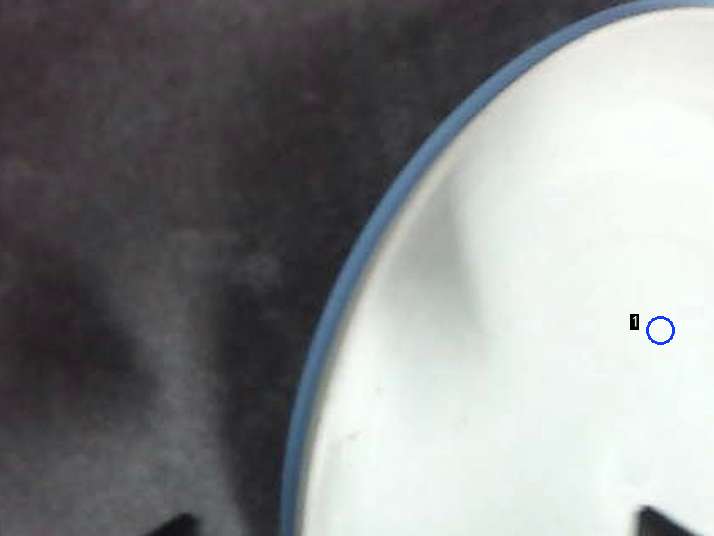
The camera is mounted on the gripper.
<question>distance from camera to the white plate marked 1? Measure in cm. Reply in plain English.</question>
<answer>It's roughly 19.4 centimeters from the lens.</answer>
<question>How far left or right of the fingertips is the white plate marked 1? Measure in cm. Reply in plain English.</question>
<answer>For the white plate marked 1: 6.0 centimeters to the right.</answer>
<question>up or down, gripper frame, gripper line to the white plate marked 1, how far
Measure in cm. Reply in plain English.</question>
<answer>Should be 0.7 centimeters up.</answer>
